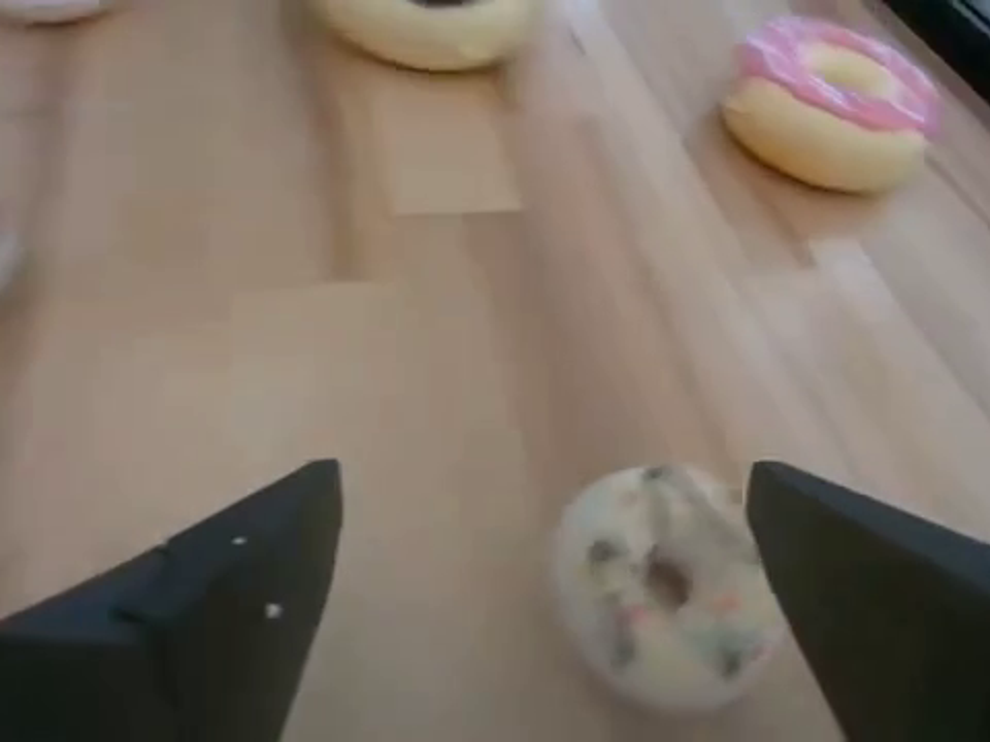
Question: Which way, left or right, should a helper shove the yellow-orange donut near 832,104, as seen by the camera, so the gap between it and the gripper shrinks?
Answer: Left.

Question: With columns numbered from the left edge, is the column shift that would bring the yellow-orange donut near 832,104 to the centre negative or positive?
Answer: Negative.

